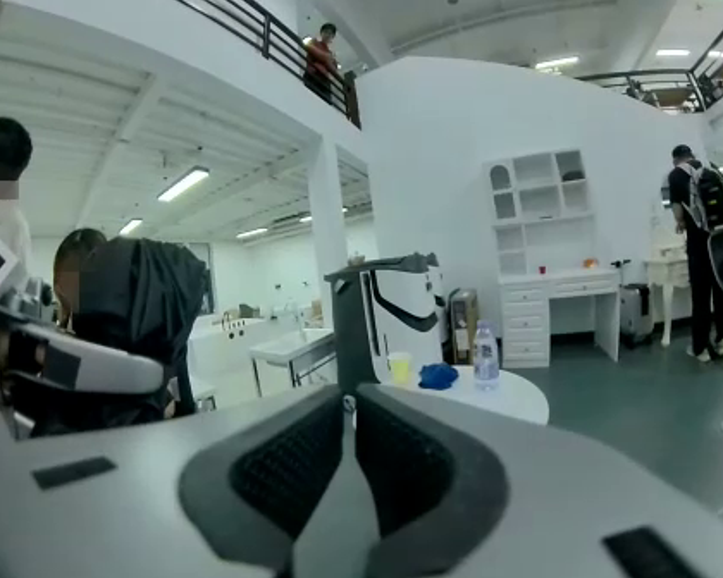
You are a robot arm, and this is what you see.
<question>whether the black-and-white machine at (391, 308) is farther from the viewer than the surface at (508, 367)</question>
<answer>no</answer>
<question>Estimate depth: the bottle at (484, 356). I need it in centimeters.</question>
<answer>about 68.8 cm</answer>
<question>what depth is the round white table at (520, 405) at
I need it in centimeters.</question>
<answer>about 55.6 cm</answer>
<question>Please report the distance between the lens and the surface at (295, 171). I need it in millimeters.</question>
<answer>about 3143 mm</answer>
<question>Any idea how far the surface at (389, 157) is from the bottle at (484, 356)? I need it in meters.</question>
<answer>about 2.867 m</answer>
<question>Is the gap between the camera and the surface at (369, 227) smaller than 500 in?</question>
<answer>yes</answer>
